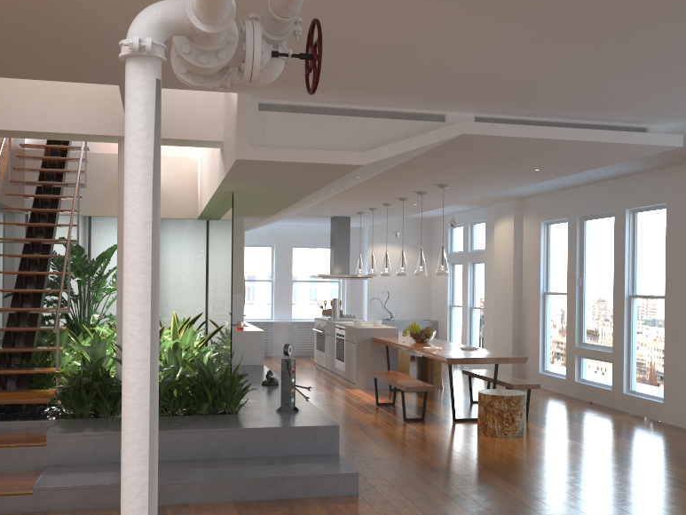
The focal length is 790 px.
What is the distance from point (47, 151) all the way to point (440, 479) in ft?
20.5

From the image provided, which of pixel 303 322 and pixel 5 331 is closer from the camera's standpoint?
pixel 5 331

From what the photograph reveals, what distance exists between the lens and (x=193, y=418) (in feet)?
20.1

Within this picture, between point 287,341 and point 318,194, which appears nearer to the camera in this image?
point 318,194

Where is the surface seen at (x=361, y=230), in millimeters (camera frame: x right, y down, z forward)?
(371, -534, 15659)

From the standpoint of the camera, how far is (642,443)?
718 centimetres

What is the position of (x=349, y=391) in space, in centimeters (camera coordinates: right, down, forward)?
(8, 178, 1043)

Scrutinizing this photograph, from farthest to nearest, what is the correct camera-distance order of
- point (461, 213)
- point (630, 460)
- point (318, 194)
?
point (461, 213)
point (318, 194)
point (630, 460)

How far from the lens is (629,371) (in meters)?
9.03

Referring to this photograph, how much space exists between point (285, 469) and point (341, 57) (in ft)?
9.14

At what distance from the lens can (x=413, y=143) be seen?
5577 millimetres

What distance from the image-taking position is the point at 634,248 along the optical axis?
909cm

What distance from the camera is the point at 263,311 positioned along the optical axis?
50.4 feet

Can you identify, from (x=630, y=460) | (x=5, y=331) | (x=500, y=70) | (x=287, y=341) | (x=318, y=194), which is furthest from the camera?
(x=287, y=341)

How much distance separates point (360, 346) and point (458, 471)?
472 centimetres

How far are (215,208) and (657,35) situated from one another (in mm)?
5794

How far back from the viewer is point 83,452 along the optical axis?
18.0ft

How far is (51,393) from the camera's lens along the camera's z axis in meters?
6.26

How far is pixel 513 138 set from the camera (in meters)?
5.85

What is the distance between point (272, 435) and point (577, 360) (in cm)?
558

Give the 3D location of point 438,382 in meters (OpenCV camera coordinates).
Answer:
(1.30, 1.70, 10.65)

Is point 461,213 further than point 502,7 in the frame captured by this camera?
Yes

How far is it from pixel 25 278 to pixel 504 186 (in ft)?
16.5
